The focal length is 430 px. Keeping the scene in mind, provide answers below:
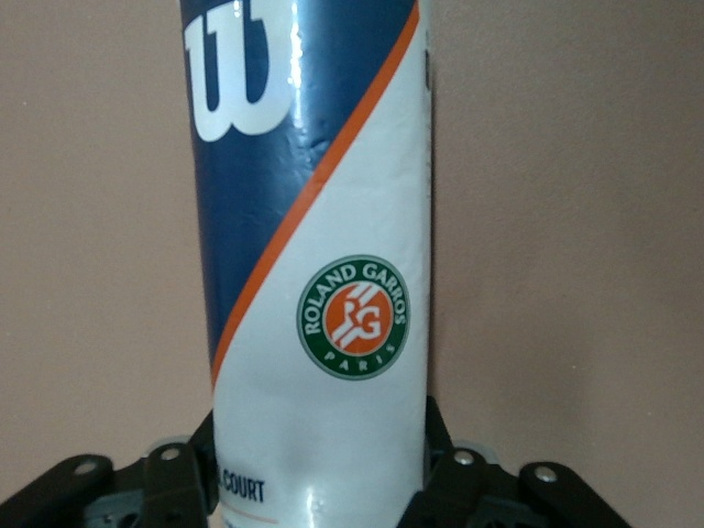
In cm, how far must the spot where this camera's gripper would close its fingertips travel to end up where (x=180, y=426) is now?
7.3

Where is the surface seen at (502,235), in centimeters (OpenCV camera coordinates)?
(5.8, -1.3, 16.8)

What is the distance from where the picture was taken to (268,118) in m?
0.096

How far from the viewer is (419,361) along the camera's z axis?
0.116m

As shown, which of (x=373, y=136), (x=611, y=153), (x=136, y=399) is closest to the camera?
(x=373, y=136)

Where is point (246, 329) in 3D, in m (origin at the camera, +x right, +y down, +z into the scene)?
(-0.027, 0.015, 0.105)

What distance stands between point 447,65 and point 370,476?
144 millimetres

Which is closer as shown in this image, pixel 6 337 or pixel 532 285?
pixel 532 285

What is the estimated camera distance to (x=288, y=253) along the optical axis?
0.100 meters

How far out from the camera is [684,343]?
16.7cm

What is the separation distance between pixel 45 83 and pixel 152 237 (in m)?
0.077

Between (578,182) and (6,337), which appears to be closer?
(578,182)

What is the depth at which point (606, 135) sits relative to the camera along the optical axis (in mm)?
160

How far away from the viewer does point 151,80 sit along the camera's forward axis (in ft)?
0.563

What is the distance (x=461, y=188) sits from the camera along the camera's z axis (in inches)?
6.56

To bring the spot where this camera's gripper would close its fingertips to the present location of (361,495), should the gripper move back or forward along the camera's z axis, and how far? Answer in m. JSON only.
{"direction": "back", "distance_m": 0.053}

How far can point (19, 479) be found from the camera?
200mm

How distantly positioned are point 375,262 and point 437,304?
3.04 inches

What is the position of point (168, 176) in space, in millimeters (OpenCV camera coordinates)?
(-77, -38, 176)

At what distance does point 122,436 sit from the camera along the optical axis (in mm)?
193

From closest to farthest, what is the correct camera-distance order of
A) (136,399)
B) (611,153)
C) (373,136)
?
(373,136), (611,153), (136,399)

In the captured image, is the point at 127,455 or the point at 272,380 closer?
the point at 272,380

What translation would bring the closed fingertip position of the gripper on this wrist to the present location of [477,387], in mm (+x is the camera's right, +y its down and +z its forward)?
(61, -13, 12)

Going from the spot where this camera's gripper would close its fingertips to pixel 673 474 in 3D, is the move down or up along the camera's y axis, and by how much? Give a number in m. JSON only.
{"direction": "down", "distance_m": 0.022}

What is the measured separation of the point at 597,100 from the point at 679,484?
158 millimetres

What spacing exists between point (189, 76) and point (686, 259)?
184 millimetres

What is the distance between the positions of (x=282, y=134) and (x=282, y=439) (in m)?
0.075
